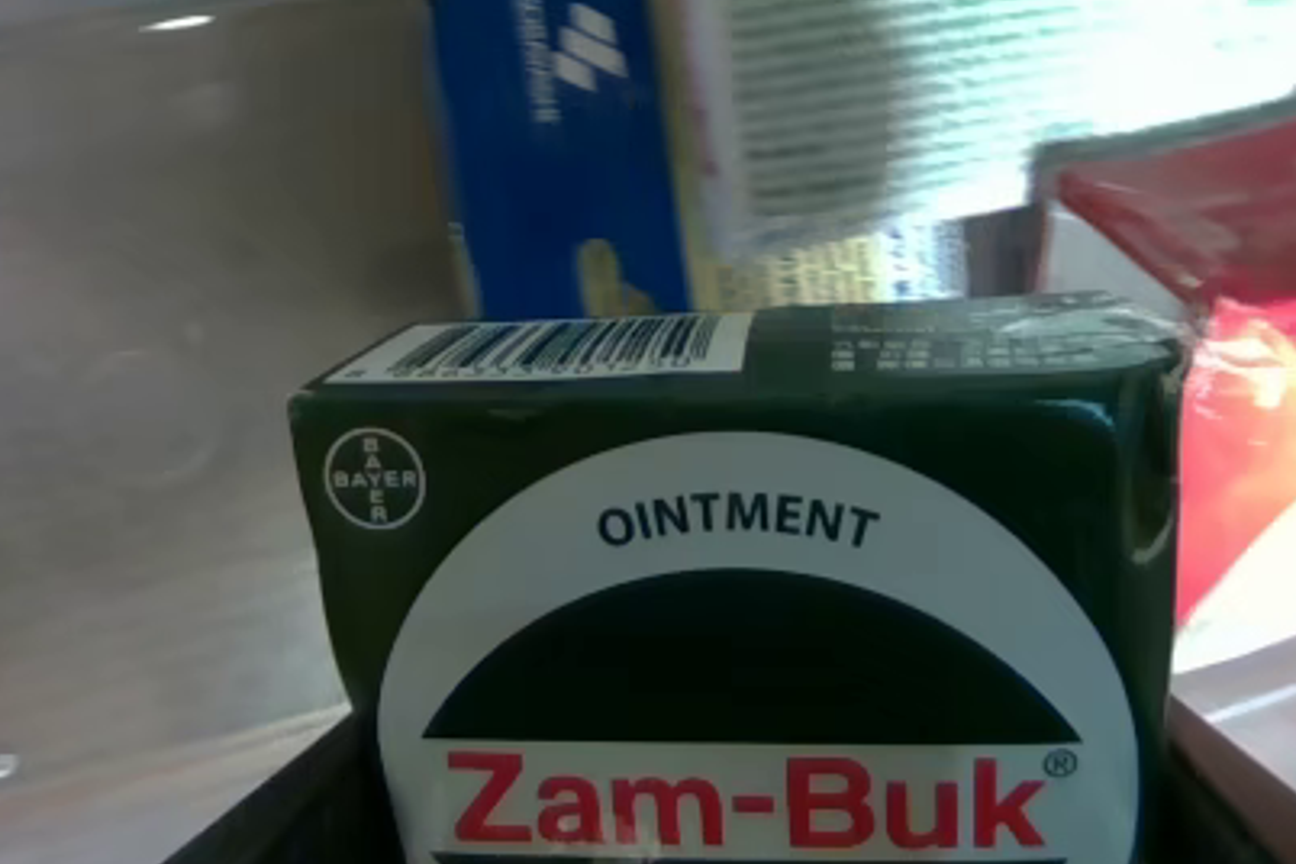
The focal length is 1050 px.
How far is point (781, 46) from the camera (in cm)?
11.3
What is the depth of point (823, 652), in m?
0.071
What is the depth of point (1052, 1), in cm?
11.9
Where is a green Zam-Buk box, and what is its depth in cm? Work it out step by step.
Location: (749, 556)
Edge pixels: (331, 630), (1170, 625)
Span in pixels = √((1170 − 331)² + (630 − 625)²) = 839 px
Physical span ≈ 5.9 cm
Depth = focal length × physical span ÷ span in pixels = 1050 × 5.9 ÷ 839 = 7.4 cm
